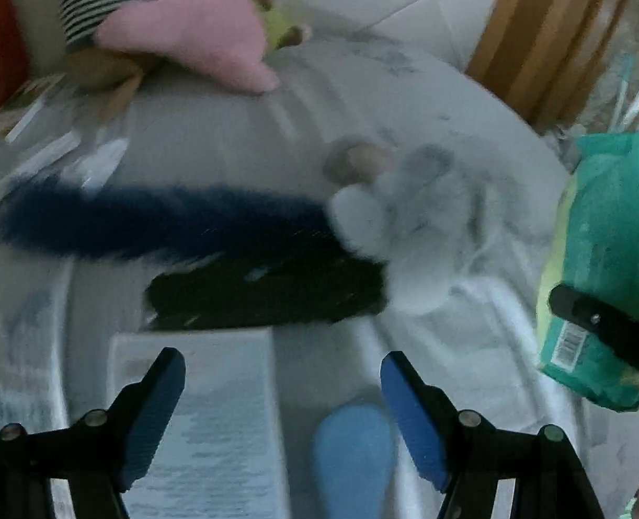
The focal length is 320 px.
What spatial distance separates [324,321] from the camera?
21.1 cm

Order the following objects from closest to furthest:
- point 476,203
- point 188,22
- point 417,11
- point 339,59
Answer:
point 476,203 → point 188,22 → point 339,59 → point 417,11

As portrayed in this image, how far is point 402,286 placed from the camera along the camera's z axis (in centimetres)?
20.1

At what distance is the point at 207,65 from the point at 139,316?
0.294 meters

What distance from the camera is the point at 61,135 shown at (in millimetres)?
260

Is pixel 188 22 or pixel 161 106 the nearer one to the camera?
pixel 188 22

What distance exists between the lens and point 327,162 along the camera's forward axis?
0.970ft

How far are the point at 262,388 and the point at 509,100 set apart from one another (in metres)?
0.856

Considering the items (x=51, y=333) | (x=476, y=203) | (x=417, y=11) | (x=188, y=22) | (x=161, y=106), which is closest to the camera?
(x=51, y=333)

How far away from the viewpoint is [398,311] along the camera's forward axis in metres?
0.231

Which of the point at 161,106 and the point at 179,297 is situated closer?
the point at 179,297

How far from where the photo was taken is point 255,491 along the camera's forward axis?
0.460ft

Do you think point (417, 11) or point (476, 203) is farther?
point (417, 11)

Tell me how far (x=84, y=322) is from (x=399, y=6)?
28.92 inches

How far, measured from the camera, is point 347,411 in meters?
0.184

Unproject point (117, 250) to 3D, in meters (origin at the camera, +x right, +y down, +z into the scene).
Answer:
(-0.151, -0.008, 0.208)

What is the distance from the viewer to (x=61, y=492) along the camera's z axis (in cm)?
11.4

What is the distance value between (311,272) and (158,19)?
31.3 cm

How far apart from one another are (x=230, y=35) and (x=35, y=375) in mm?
385

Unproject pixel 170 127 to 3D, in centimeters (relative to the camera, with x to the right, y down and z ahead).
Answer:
(-15.2, -14.1, 28.8)

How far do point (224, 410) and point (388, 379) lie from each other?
101 millimetres

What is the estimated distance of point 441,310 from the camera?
240 mm

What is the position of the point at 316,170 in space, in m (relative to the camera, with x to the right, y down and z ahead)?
(-0.002, -0.082, 0.287)
